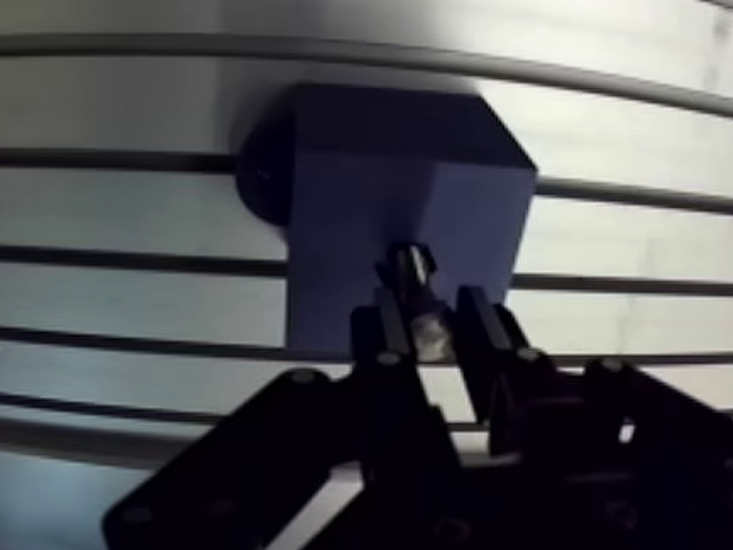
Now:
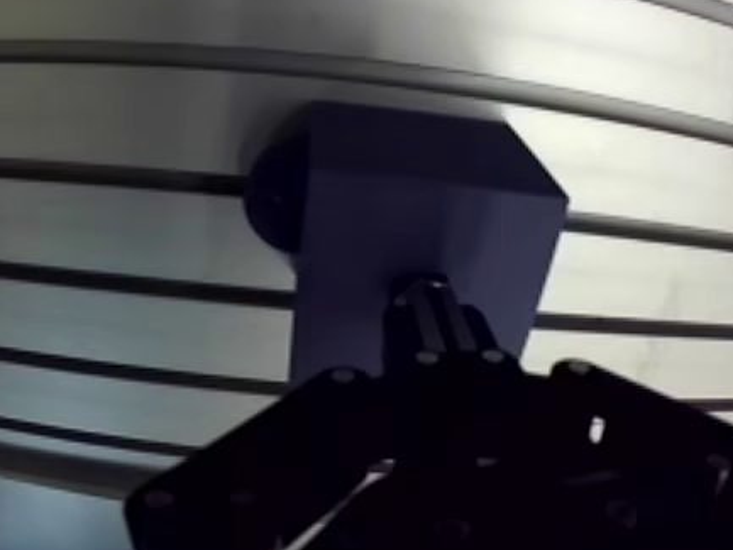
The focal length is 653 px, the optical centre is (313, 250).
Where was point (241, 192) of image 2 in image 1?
[232, 169]
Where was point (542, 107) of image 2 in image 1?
[515, 80]
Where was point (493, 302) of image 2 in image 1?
[470, 267]
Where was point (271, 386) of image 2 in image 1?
[270, 352]
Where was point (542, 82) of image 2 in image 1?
[515, 57]
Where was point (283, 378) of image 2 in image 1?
[279, 344]
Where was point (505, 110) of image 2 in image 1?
[479, 85]
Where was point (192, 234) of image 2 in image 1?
[188, 211]
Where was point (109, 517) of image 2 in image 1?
[119, 485]
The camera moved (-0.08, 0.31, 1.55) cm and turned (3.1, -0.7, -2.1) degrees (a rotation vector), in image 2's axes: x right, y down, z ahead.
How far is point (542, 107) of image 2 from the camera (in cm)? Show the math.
In image 1: (515, 80)
Lens distortion: too large to triangulate
Estimated depth ~ 23.3 cm
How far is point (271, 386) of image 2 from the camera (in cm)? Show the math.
In image 1: (270, 352)
Lens distortion: small
Without the rotation = (270, 352) rotated by (-3.1, 0.7, 2.1) degrees = (273, 387)
Shift in x = 273 - 271 = 2 px, too small to triangulate
Estimated depth ~ 30.2 cm
